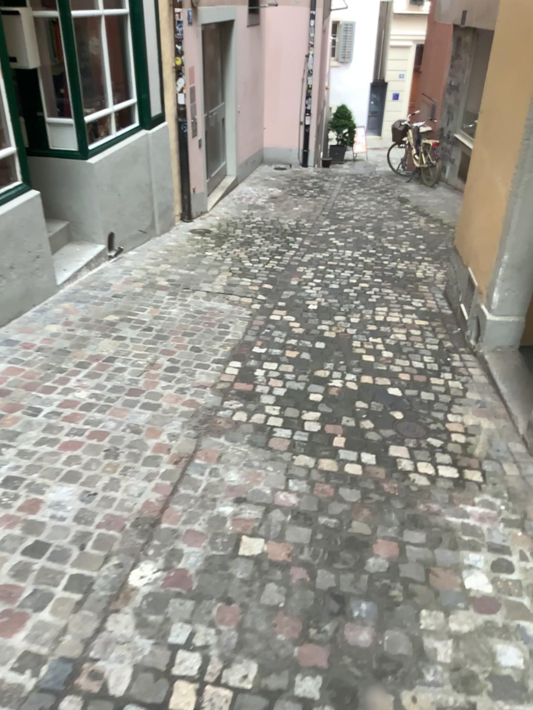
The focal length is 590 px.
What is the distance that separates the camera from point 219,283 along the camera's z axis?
491 centimetres

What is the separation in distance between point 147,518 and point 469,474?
1.46 metres

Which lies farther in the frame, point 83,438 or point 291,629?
point 83,438

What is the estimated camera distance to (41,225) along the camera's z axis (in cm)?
418

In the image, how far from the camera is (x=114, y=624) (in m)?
1.85

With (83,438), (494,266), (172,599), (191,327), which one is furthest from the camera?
(191,327)

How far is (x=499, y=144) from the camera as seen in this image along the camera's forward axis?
12.0 feet

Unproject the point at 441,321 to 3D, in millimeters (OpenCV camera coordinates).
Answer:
(1304, -190, 4352)

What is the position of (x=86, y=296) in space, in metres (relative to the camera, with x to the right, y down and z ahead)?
(-1.33, -0.38, 4.37)

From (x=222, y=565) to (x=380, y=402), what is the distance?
4.90ft

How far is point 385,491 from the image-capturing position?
2.55 meters

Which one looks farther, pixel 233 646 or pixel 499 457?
pixel 499 457

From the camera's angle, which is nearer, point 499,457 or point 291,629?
point 291,629

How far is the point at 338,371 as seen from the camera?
357cm

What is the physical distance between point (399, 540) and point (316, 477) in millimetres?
482

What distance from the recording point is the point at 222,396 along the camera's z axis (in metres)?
3.20

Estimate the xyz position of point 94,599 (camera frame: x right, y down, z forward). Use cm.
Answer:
(-56, 83, 193)

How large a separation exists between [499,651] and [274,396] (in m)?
1.71

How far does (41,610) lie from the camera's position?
6.13 feet

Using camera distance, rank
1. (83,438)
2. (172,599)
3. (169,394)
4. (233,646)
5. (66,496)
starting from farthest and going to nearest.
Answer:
(169,394)
(83,438)
(66,496)
(172,599)
(233,646)

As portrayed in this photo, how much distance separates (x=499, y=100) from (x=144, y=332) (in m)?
2.68

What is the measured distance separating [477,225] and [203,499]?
262 centimetres

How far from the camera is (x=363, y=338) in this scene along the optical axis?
404 centimetres
